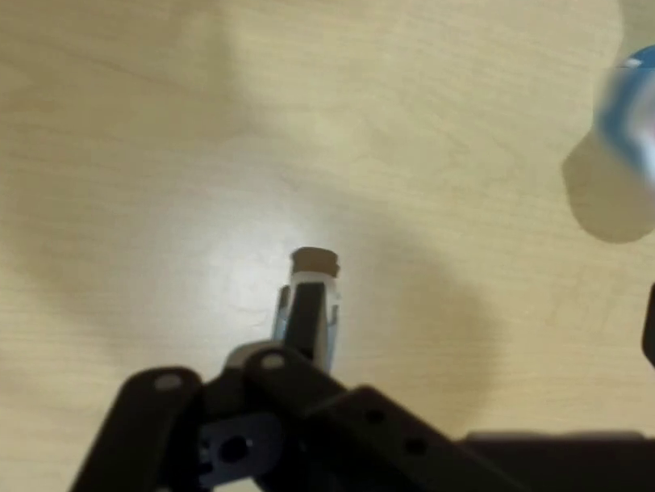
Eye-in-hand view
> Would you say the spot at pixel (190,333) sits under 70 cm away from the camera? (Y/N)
Y.
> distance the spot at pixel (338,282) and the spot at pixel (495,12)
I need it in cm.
Best guess: 19.5 cm.
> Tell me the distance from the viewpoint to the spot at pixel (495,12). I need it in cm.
Its depth is about 32.5 cm.
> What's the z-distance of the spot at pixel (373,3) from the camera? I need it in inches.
The depth is 12.6 in.
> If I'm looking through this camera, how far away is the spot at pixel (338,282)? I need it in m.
0.405 m from the camera.
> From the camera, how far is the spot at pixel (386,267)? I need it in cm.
40.1 cm, roughly.
